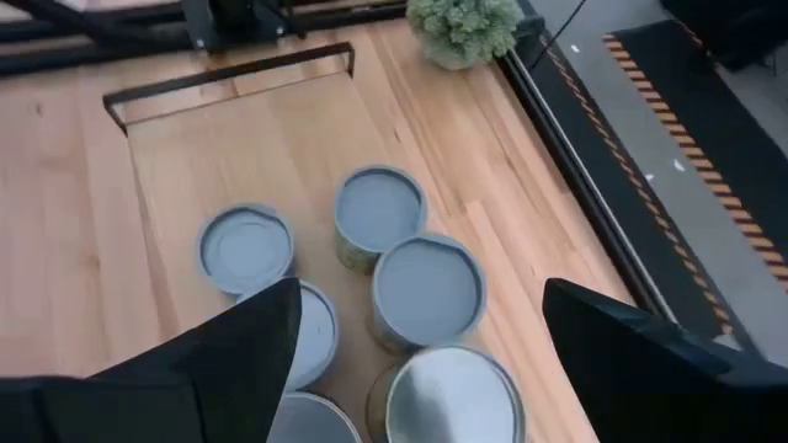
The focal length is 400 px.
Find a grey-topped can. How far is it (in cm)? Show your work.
Location: (244, 239)
Endpoints: (203, 272), (286, 224)
Size in pixels = √((286 - 203)² + (272 - 224)²) = 96 px
Real size ≈ 6.1 cm
Depth = focal length × real size / size in pixels = 400 × 6.1 / 96 = 25.4 cm
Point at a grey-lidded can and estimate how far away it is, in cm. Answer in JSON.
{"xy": [378, 201], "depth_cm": 27.3}
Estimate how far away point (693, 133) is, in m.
1.812
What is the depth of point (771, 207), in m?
1.706
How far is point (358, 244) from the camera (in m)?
0.255
